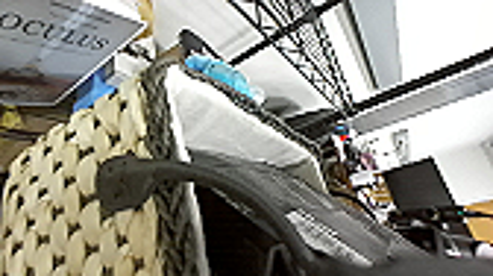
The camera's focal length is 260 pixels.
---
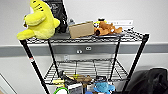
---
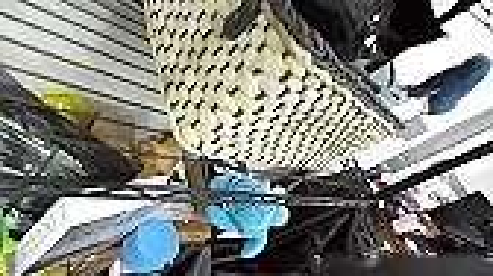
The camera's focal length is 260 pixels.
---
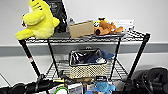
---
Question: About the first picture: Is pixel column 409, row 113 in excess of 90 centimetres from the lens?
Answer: yep

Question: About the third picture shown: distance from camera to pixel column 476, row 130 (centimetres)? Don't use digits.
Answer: one hundred sixty-seven centimetres

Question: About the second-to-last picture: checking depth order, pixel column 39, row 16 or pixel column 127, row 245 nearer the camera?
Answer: pixel column 39, row 16

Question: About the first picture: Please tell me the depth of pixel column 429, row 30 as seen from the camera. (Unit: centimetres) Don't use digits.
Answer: ninety-nine centimetres

